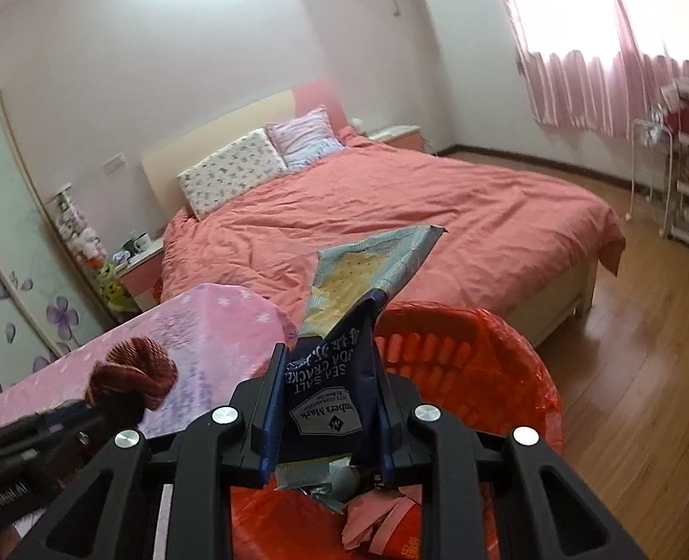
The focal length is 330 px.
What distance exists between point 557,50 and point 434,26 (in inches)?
47.28

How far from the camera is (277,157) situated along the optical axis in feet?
6.47

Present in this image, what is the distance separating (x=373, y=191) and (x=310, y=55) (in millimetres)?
1530

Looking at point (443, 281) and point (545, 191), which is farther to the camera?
point (545, 191)

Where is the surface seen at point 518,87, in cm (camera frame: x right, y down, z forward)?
(130.1, -138.9, 185.9)

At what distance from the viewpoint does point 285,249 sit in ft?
3.64

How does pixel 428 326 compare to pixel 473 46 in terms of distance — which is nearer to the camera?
pixel 428 326

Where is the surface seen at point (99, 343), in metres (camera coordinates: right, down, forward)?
(-0.399, 0.109, 0.423)

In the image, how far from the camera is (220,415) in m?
0.07

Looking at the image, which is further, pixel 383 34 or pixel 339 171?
pixel 383 34

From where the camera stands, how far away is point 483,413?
0.30 meters

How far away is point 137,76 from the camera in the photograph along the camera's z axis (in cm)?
158.2

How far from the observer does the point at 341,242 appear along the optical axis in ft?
3.35

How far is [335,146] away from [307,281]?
1464 mm

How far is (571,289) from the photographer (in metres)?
0.85

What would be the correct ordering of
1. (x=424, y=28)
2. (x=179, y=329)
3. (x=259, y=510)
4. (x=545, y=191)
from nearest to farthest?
(x=259, y=510) < (x=179, y=329) < (x=545, y=191) < (x=424, y=28)

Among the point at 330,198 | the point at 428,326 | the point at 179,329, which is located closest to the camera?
the point at 428,326

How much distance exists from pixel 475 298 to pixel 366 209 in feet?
2.16

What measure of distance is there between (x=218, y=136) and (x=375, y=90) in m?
1.29

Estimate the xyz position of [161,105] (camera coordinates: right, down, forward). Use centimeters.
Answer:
(-122.8, -118.1, 174.8)

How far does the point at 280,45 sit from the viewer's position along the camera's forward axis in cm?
189.7

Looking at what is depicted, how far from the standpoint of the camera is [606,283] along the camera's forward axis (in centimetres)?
103.4

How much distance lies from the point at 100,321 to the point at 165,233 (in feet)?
3.02
